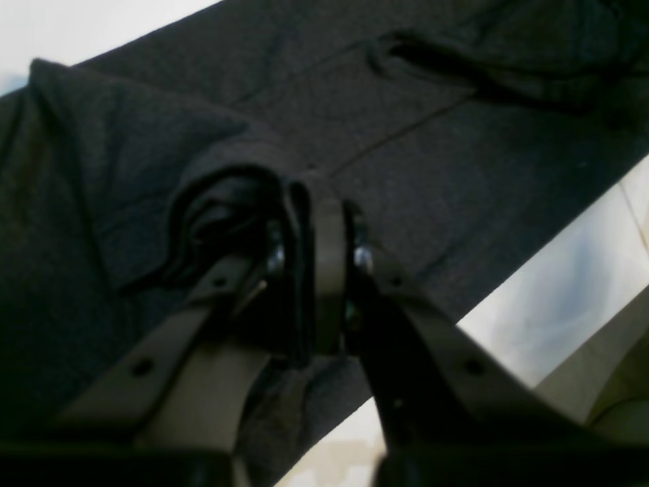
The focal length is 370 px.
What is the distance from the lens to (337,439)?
189mm

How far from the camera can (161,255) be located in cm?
15.5

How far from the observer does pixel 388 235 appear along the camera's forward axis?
0.199 meters

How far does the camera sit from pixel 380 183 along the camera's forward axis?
0.200 m

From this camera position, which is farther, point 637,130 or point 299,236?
point 637,130

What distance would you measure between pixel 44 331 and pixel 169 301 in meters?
0.052

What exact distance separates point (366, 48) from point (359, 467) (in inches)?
8.79

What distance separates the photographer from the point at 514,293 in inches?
9.02

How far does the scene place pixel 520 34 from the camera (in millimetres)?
224

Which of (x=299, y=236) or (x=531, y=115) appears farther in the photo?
(x=531, y=115)

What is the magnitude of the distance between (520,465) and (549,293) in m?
0.234

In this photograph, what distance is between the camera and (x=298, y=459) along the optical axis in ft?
0.601

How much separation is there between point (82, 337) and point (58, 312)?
1.5 cm

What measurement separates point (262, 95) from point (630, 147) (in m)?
0.254

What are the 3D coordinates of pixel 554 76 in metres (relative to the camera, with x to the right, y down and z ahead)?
(0.138, -0.101, 0.226)

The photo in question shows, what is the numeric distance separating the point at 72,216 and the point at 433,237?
0.179 m

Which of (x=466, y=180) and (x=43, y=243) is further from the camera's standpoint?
(x=466, y=180)

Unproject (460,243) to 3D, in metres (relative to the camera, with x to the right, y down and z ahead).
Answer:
(0.078, 0.000, 0.214)

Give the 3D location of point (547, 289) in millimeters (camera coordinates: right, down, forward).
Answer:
(141, 29, 237)

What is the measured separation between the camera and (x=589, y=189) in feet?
0.812

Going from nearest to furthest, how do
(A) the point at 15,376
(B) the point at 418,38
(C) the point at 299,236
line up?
(C) the point at 299,236, (A) the point at 15,376, (B) the point at 418,38

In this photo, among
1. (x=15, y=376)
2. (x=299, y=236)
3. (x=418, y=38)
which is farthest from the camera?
(x=418, y=38)

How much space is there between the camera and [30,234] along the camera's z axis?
14.9 centimetres
